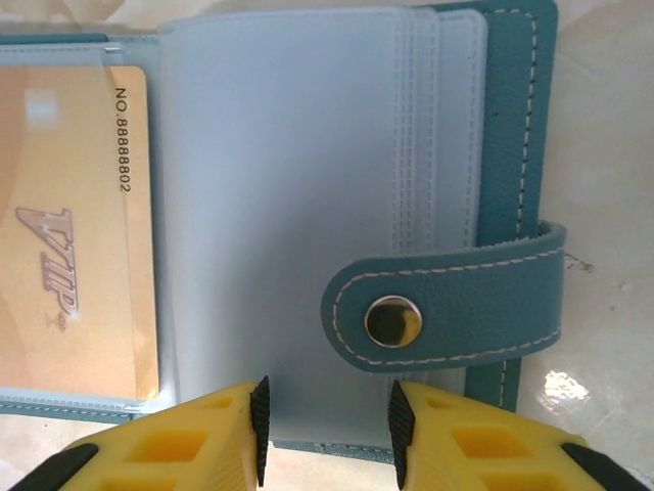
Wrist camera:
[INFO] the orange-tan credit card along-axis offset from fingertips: 0.025 m
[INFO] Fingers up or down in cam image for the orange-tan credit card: up
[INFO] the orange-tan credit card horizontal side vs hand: left
